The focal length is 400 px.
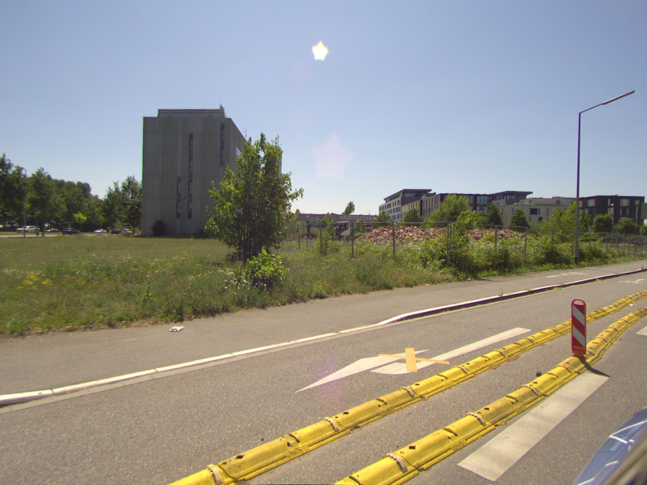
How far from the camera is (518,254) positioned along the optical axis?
737 inches

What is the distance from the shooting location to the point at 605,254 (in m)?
27.7

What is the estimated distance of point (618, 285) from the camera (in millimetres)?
14436

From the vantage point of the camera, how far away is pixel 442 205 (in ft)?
239

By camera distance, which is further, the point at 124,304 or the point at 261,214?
the point at 261,214

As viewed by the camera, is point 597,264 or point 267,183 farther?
point 597,264

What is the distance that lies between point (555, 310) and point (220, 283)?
710 cm

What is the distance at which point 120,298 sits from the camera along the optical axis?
761cm

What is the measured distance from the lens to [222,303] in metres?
7.54

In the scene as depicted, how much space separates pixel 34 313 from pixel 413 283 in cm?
917

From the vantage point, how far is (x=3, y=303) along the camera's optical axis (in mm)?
6435

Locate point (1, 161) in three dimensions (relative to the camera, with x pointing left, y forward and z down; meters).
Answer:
(40.89, 48.48, -9.89)

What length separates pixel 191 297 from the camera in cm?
743

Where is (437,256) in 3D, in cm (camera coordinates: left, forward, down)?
(-416, 1505, 49)

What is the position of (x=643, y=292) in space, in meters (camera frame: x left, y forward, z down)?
(-8.93, 11.83, 1.35)

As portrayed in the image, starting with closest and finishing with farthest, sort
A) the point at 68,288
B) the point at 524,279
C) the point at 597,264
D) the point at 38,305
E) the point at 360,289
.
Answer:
the point at 38,305 < the point at 68,288 < the point at 360,289 < the point at 524,279 < the point at 597,264

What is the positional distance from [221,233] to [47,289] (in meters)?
8.28

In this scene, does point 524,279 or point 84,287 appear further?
point 524,279

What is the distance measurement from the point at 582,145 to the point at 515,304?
17.8 m

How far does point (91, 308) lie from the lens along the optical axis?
21.0 feet

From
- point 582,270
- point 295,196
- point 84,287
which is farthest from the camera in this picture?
point 582,270

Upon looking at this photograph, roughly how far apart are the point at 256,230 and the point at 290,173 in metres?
2.74

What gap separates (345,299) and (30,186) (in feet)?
194
